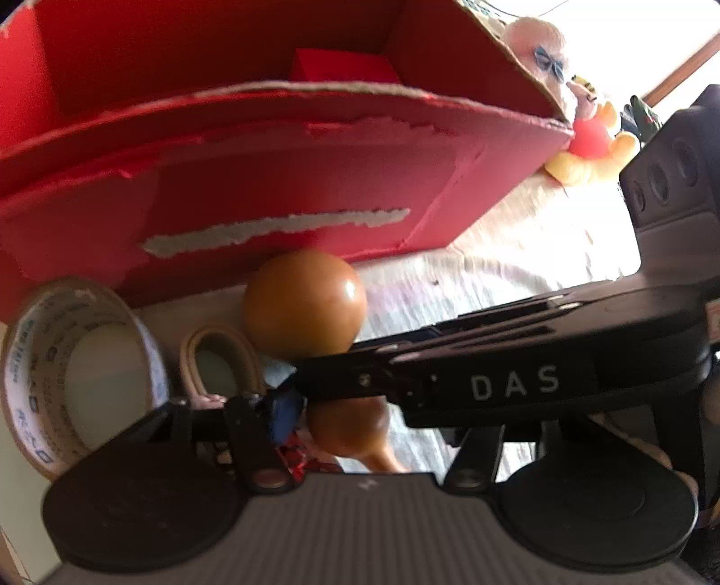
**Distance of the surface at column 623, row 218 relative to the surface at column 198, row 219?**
54.6 cm.

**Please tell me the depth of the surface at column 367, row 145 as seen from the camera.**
10.0 cm.

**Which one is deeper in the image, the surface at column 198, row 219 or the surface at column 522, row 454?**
The surface at column 522, row 454.

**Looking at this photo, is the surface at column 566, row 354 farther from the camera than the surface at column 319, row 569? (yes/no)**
Yes.

